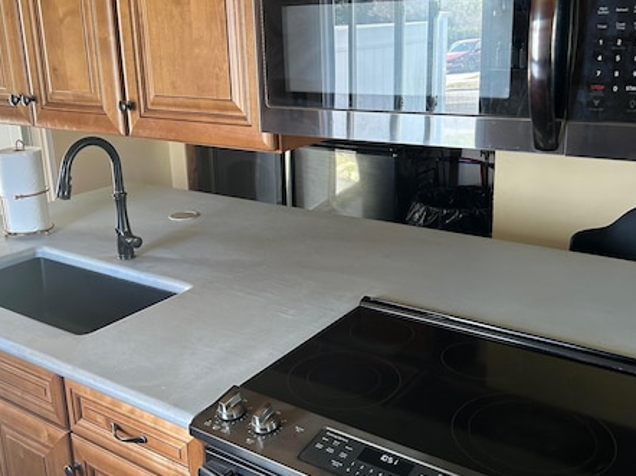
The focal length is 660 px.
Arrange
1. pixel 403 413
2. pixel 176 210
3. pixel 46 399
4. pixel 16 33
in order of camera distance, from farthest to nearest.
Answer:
pixel 176 210
pixel 16 33
pixel 46 399
pixel 403 413

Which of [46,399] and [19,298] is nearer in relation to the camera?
[46,399]

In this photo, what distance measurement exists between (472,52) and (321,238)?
3.05 feet

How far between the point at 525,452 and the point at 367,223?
1.11m

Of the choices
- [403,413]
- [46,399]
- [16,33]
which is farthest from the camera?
[16,33]

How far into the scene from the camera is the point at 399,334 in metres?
1.37

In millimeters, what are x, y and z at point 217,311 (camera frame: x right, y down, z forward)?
(-221, 162, 1472)

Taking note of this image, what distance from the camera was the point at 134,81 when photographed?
1.66 m

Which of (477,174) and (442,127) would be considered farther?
(477,174)

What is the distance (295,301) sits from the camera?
152cm

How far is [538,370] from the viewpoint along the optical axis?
3.98 ft

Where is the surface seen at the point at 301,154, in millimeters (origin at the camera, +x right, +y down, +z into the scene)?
(-73, -370, 2921)

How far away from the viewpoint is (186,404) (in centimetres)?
113

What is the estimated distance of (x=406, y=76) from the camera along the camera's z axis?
1.17 metres

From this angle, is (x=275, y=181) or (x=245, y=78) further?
(x=275, y=181)

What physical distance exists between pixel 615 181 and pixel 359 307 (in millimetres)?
1442

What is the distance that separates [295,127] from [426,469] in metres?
0.71

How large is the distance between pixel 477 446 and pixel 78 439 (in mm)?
821

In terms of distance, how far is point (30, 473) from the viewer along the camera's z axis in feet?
5.02

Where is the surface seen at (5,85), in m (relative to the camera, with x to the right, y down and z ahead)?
(-0.93, -0.45, 1.95)

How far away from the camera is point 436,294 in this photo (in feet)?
5.05

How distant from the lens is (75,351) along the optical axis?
1.32 meters

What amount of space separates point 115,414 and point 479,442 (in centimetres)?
67
